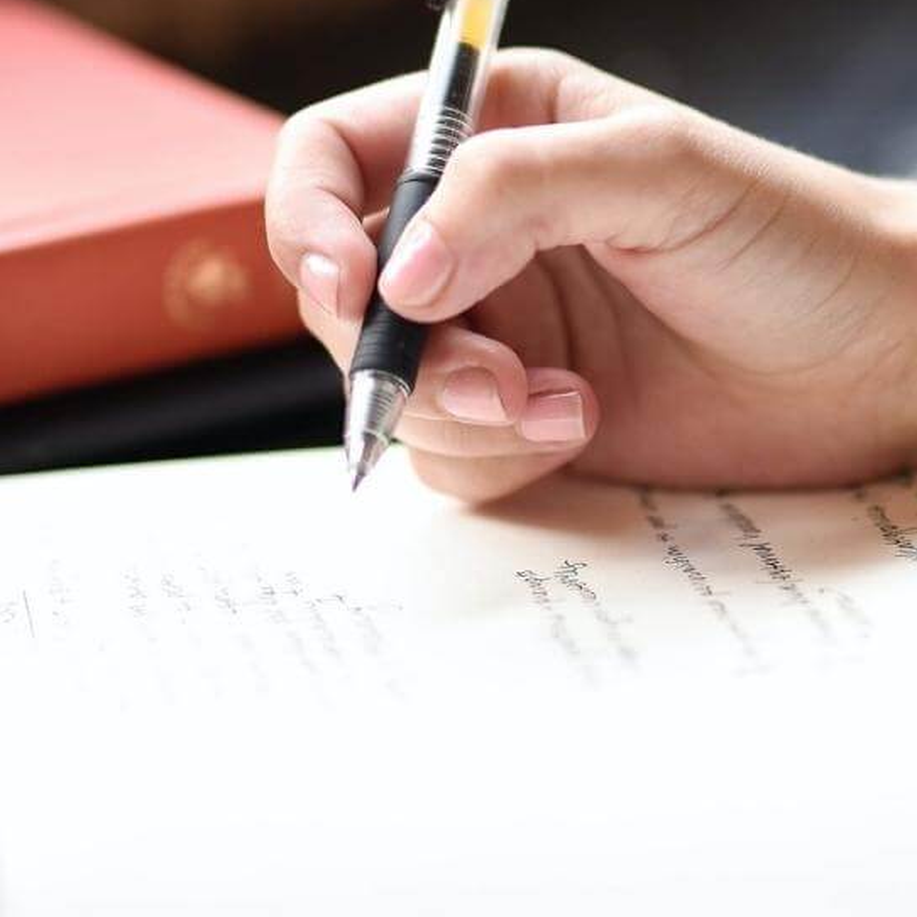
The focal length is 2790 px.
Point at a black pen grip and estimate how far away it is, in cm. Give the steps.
Pixel: (379, 320)
Edges: (384, 373), (408, 175)
Span in the image = √((408 − 384)² + (373 − 175)²) = 199 px
Actual span ≈ 2.9 cm
Depth = focal length × actual span / span in the image = 2790 × 2.9 / 199 = 40.7 cm
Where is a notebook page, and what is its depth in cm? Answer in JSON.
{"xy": [594, 579], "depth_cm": 41.4}
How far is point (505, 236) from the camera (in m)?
0.408
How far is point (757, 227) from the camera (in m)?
0.422
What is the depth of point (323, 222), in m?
0.427
